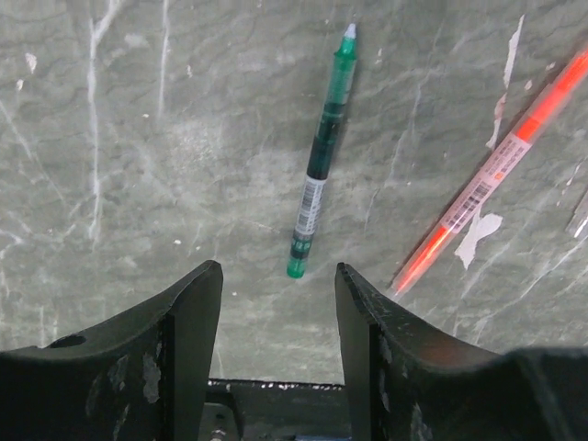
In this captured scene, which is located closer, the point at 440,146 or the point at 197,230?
the point at 440,146

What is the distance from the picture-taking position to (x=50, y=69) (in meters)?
0.166

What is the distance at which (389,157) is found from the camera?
0.568 feet

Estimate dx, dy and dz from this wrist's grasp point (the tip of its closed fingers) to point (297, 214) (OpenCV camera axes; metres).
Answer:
(0.008, -0.021, 0.044)

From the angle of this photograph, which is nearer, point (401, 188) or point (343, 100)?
point (343, 100)

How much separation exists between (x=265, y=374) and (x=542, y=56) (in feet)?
0.762

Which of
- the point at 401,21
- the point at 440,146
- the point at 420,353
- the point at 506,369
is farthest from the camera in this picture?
the point at 440,146

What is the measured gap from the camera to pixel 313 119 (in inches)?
6.58

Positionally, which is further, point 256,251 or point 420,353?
point 256,251

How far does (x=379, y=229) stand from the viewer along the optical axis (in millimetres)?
194

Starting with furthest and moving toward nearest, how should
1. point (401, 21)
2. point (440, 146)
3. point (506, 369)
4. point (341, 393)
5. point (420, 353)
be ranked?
point (341, 393) → point (440, 146) → point (401, 21) → point (420, 353) → point (506, 369)

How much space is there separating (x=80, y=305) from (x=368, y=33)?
0.738 feet

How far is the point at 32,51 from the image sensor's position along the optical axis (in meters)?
0.163

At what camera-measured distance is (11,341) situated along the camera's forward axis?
27.4 cm

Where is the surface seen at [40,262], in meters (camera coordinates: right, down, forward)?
(-0.147, 0.024, 0.229)

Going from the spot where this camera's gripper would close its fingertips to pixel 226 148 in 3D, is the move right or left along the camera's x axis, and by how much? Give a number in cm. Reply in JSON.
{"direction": "left", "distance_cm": 2.4}

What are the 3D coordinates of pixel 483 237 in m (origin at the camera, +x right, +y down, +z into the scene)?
(0.092, 0.008, 0.191)

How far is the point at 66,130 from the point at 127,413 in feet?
0.517

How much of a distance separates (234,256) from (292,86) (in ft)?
0.311

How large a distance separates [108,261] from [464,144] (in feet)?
0.634

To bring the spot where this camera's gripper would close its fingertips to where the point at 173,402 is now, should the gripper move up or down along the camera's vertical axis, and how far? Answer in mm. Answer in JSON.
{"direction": "down", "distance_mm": 22}

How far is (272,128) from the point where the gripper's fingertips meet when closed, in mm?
62

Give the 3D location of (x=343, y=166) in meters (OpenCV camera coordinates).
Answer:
(0.022, -0.024, 0.178)

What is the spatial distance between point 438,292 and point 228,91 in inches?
5.81

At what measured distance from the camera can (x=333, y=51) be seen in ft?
0.499

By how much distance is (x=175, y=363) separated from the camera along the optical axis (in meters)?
0.090

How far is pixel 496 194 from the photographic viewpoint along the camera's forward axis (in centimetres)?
17.8
